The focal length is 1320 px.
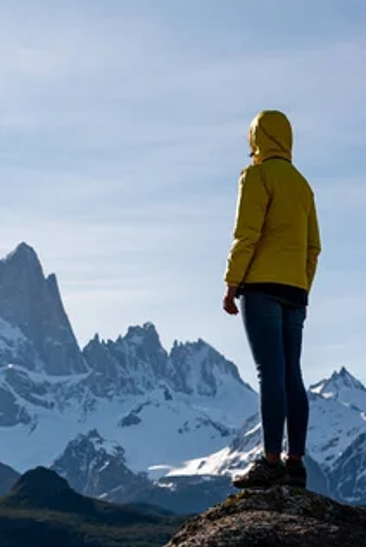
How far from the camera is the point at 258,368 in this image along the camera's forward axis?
44.6 ft

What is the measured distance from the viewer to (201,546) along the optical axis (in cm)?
1085

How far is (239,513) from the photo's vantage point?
40.4ft

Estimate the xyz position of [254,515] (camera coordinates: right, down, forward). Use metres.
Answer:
(0.64, 2.14, 11.66)

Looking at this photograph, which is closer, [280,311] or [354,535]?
[354,535]

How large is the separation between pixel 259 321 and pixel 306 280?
0.85 m

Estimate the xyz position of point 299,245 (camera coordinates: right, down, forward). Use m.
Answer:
(1.20, -0.28, 13.63)

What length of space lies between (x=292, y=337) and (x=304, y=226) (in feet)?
3.79

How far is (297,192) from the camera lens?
13782 millimetres

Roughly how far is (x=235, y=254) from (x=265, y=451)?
2005 mm

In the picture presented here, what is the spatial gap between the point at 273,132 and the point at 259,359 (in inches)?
95.2

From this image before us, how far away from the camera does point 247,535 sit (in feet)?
35.8

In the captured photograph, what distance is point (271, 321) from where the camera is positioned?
1342 cm

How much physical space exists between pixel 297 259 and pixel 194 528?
3.14 m

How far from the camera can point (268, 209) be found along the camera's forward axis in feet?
44.7

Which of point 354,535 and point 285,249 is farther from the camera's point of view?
point 285,249

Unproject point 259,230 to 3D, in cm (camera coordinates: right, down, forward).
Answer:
(78, -44, 1341)

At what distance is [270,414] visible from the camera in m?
13.4

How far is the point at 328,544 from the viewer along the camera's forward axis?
1072cm

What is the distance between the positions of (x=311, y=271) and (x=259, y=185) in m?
1.45
